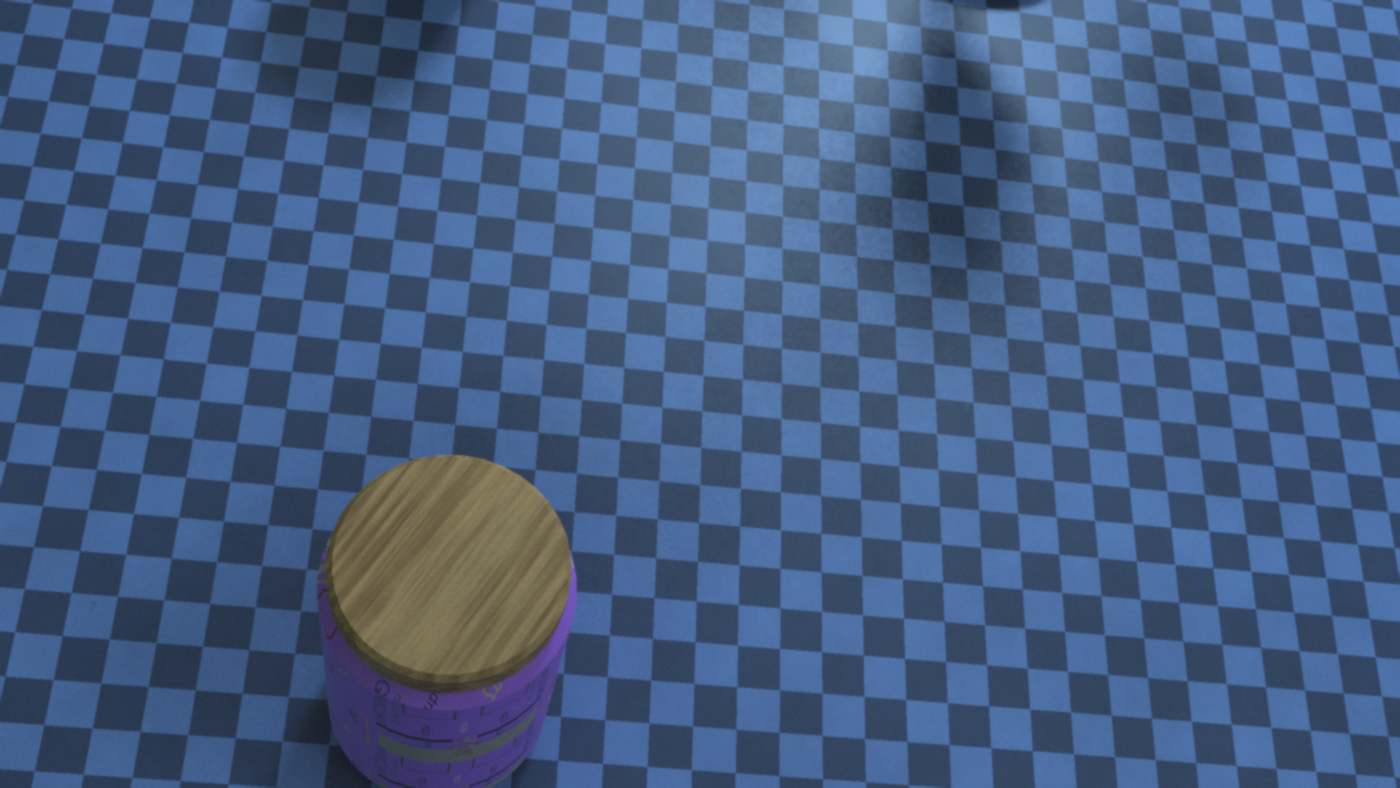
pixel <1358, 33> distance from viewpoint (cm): 91.4
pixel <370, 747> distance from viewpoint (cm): 60.9
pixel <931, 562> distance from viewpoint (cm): 73.5
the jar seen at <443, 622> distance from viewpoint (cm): 53.9
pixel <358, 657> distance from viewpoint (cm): 54.3
